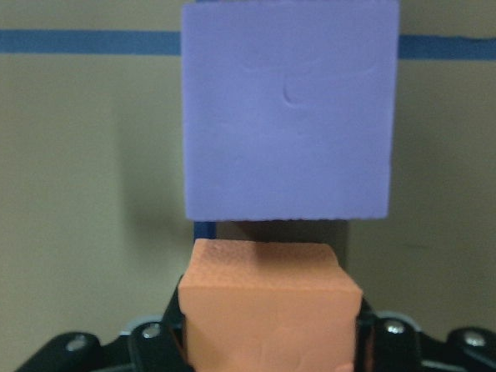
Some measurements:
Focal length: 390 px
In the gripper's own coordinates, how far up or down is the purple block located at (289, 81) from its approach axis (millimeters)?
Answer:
up: 80 millimeters
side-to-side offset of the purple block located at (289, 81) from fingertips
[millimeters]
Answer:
right: 4 millimeters
